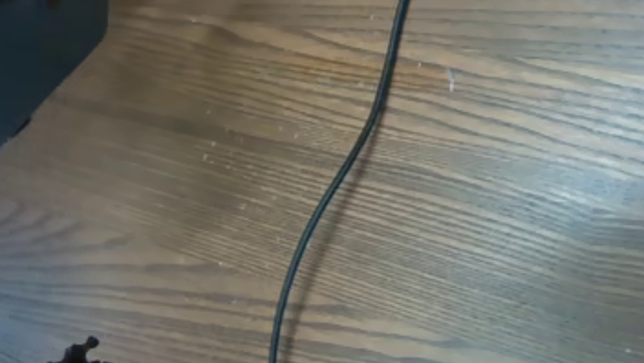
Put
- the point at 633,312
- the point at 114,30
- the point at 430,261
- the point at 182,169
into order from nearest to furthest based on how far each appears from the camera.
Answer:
the point at 633,312 < the point at 430,261 < the point at 182,169 < the point at 114,30

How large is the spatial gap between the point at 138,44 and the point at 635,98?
342 millimetres

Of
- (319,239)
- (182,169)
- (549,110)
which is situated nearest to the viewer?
(549,110)

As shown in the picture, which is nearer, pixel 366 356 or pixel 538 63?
pixel 538 63

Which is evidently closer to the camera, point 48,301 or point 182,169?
point 182,169

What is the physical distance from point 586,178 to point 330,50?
175 mm

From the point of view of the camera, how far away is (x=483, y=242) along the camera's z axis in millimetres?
328

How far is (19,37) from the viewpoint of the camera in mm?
265

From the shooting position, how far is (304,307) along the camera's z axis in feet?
1.26

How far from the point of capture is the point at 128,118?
17.97 inches

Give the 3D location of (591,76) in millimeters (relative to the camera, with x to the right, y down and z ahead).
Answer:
(144, -57, 300)

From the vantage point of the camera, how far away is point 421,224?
0.35m

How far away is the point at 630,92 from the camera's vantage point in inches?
11.43

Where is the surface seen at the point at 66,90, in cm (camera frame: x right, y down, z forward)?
(-19.2, -7.0, 48.8)

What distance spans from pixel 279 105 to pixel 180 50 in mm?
92

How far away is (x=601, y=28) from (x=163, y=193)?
307mm

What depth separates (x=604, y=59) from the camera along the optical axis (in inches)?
11.70

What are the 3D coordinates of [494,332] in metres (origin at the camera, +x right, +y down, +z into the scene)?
(0.097, 0.085, 0.323)

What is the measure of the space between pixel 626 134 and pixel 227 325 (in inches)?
10.96

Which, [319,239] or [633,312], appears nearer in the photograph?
[633,312]

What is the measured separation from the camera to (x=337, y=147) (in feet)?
1.23

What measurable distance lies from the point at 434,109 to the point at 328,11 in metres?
0.10

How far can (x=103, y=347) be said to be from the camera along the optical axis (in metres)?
0.47
